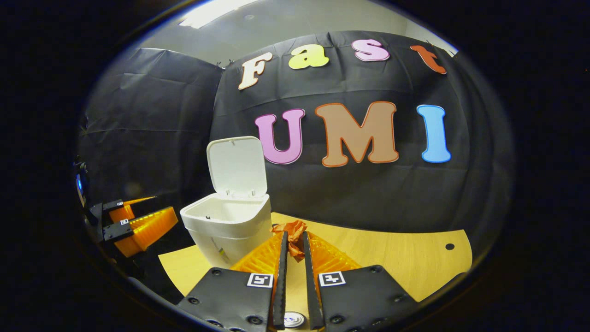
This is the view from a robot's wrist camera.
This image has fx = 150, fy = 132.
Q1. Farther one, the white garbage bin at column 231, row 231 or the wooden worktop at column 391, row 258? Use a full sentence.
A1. Out of the white garbage bin at column 231, row 231 and the wooden worktop at column 391, row 258, the one further from the camera is the wooden worktop.

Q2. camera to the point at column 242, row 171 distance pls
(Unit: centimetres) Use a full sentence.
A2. Seen from the camera, the point at column 242, row 171 lies at a depth of 44.9 cm.

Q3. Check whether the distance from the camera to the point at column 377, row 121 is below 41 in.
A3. yes

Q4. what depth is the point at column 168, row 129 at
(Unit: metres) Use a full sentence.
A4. From the viewpoint of this photo, the point at column 168, row 129 is 0.792 m away.

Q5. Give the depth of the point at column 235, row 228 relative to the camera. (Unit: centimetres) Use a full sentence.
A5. The camera sees the point at column 235, row 228 at a depth of 25.1 cm.

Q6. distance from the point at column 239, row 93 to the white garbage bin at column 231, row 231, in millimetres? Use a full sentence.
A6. Measured point to point, the point at column 239, row 93 and the white garbage bin at column 231, row 231 are 1029 mm apart.

